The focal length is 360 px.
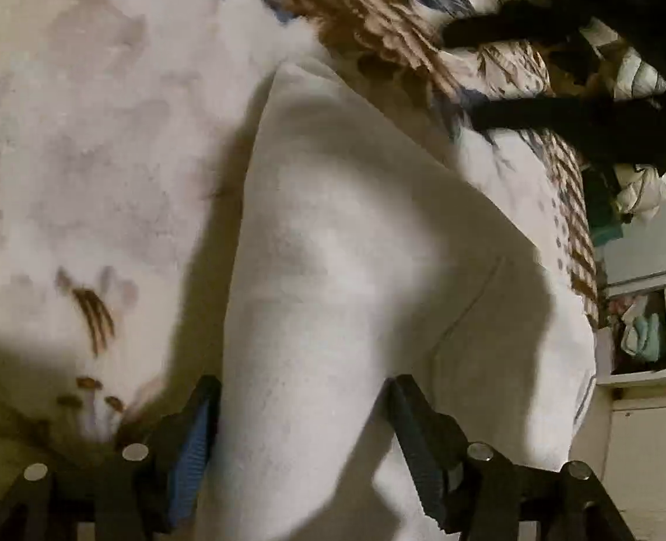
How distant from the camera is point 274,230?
0.348 feet

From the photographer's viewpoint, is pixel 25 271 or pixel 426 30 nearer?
pixel 25 271

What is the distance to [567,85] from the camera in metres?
1.200

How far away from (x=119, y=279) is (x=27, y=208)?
0.138ft

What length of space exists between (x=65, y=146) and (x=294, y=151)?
80 mm

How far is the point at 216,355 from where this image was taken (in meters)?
0.122

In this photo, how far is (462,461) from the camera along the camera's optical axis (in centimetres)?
7.3

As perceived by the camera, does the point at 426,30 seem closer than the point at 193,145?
No

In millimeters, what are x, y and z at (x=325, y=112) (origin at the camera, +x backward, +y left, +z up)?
(-121, 2, 58)

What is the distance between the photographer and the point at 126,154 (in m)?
0.102

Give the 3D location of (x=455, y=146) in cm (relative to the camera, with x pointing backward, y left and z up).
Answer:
(-19.3, -7.4, 7.4)

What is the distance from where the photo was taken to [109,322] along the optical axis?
4.01 inches

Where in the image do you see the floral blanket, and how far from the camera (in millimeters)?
[66,137], 87 millimeters

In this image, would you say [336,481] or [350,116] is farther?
[350,116]

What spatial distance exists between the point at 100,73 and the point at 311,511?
163 millimetres

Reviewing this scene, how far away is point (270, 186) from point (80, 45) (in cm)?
9.6

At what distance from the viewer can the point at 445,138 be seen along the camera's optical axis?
7.45 inches

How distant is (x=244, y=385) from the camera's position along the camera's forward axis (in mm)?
94
